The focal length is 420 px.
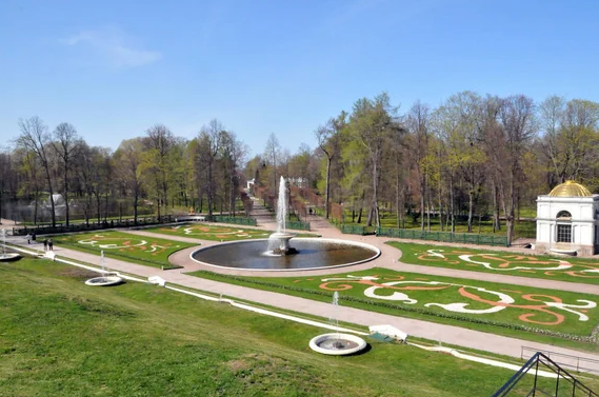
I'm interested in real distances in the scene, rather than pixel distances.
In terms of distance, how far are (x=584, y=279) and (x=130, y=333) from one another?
95.5 ft

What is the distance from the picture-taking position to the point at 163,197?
7201cm

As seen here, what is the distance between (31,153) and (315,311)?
6662cm

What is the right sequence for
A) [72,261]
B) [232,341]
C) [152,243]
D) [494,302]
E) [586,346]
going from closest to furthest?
1. [232,341]
2. [586,346]
3. [494,302]
4. [72,261]
5. [152,243]

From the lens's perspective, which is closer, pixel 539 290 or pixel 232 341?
pixel 232 341

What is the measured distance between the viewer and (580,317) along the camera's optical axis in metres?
21.4

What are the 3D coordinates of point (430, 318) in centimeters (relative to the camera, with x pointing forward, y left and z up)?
(2173, -670, -616)

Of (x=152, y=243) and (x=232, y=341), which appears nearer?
(x=232, y=341)

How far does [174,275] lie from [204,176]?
4697 centimetres

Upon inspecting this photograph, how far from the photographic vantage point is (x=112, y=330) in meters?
13.9

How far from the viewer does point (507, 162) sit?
47.4m

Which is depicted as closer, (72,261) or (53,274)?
(53,274)

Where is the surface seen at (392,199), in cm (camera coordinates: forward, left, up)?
(6198, -1356, -15)

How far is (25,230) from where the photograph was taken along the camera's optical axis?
52.4m

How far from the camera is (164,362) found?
1155 centimetres

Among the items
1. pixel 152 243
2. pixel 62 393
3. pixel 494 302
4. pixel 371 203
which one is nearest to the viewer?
pixel 62 393

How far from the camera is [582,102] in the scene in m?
51.7

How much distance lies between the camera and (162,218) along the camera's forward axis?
226 ft

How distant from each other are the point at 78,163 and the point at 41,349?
76.3 meters

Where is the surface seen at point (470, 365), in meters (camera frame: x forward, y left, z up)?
(15.66, -6.31, -6.19)

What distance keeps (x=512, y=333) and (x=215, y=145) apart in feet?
210

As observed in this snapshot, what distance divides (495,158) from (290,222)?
2739cm

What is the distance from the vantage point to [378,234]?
51296 mm
